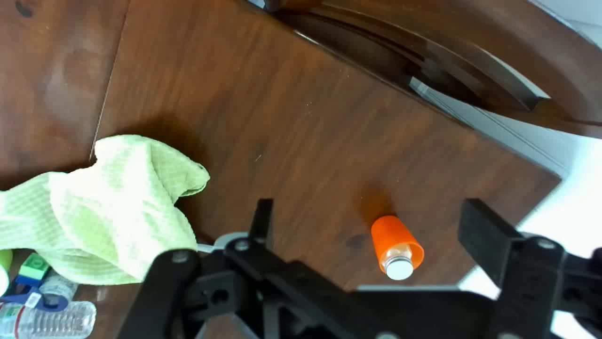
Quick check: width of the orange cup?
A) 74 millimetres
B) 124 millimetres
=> A) 74 millimetres
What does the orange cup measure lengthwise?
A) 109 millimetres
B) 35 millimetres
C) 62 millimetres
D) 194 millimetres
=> A) 109 millimetres
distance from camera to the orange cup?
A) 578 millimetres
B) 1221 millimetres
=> A) 578 millimetres
